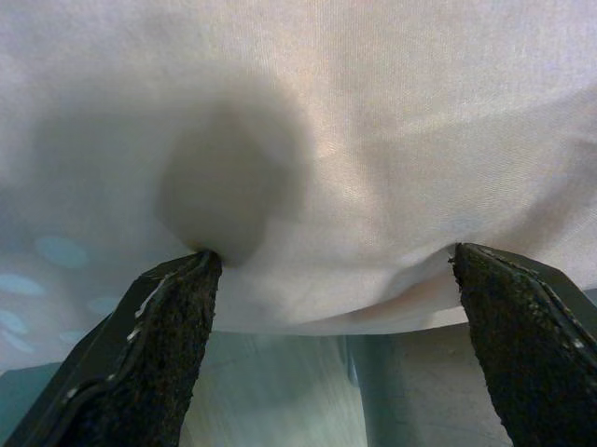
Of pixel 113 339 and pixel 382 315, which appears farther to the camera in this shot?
pixel 382 315

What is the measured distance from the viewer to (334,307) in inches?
4.83

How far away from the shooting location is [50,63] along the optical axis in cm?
6.7

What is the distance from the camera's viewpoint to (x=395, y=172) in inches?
3.40

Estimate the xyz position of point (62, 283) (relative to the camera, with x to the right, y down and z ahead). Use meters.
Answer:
(-0.071, 0.017, 0.106)

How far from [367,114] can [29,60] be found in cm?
6.4

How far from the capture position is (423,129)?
8.0cm

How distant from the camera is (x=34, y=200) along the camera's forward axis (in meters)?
0.084

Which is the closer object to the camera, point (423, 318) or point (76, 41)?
point (76, 41)

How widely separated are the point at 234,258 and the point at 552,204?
0.084 metres

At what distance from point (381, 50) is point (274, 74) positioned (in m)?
0.021

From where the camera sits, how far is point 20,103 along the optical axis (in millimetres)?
70

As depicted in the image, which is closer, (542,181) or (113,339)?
(113,339)

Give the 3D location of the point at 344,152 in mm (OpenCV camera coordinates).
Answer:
(8, -16, 82)

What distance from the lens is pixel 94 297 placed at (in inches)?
4.31

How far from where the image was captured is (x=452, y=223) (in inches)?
3.79

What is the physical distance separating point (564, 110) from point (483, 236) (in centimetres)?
3.4

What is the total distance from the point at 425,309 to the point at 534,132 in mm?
60

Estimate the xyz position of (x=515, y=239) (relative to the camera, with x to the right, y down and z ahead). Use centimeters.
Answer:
(5.5, 0.4, 10.2)

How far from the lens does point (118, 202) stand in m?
0.087
